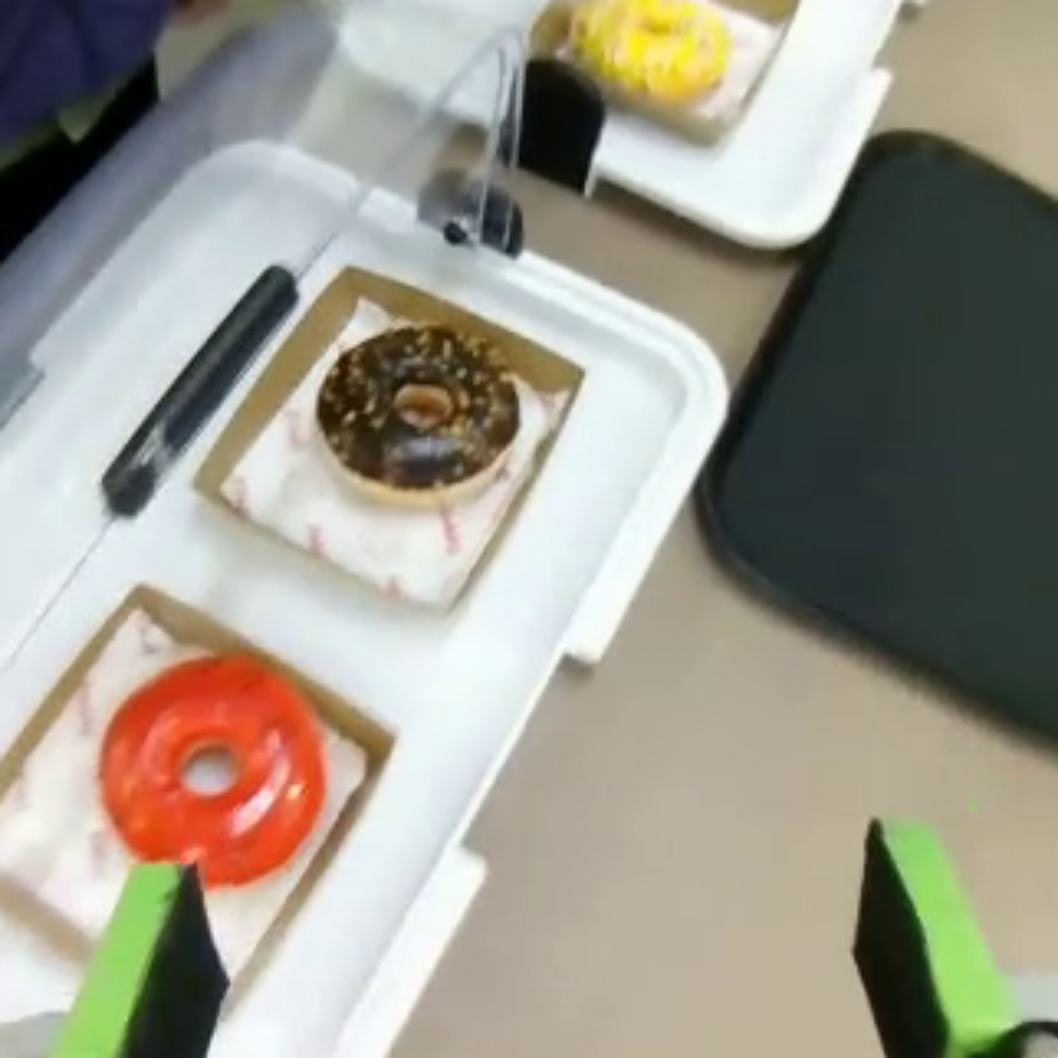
Query: Measuring distance in pixels from the image's bottom edge, which of the chocolate donut located at (x=418, y=405) or the red donut located at (x=228, y=708) is farther?
Result: the chocolate donut
Query: Would recording the width of the red donut located at (x=228, y=708) in place of the width of the black tray located at (x=957, y=471) underestimate or overestimate the true width of the black tray located at (x=957, y=471)?
Result: underestimate
Query: If the column index for the yellow donut located at (x=652, y=37) were accidentally copied from the chocolate donut located at (x=418, y=405), would it be too small or too large, with columns numbered left to right?
Result: too small
Query: If the arm is centered on the yellow donut located at (x=652, y=37) and needs to be centered on the red donut located at (x=228, y=708), does it move right or left in the camera view?
Result: left
Query: Which piece, left or right, would the red donut located at (x=228, y=708) land in if the picture were sliced top to bottom at a point between the chocolate donut located at (x=418, y=405) and the red donut located at (x=228, y=708)?
Result: left
Query: Centered and lined up on top of the red donut located at (x=228, y=708), would the black tray located at (x=957, y=471) extend past both ends of it?
Result: yes
